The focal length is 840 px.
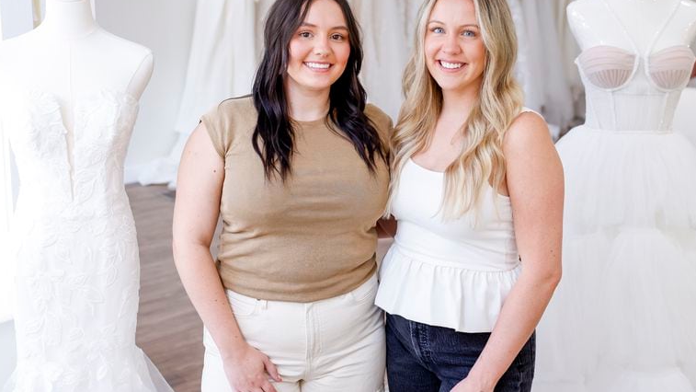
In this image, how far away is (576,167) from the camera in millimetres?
2750

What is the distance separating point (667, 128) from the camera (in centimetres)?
277

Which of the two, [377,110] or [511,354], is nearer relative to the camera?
[511,354]

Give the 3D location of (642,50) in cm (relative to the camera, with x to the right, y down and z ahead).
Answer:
(94, -47, 270)

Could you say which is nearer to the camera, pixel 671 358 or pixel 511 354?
pixel 511 354

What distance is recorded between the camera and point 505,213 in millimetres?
1672

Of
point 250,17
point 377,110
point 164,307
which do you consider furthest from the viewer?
point 250,17

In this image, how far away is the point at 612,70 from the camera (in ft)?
8.87

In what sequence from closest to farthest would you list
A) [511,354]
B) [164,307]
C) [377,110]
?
1. [511,354]
2. [377,110]
3. [164,307]

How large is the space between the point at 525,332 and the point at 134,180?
475 centimetres

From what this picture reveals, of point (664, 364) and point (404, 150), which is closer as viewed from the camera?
point (404, 150)

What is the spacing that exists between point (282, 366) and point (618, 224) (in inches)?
54.5

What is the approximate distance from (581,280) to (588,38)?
798mm

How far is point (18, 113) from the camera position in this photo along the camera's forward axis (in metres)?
1.92

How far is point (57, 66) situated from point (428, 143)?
89 cm

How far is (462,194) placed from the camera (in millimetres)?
1631

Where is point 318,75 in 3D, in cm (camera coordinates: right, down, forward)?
(-6, -24, 172)

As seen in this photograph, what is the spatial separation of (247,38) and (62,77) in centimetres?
385

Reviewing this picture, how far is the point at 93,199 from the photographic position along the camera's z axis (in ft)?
6.57

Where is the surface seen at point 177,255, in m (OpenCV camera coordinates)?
(-0.35, 0.12, 1.75)

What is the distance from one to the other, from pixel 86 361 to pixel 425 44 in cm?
112

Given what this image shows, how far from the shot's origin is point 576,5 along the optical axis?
282 centimetres

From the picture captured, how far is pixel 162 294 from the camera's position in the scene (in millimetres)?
4026
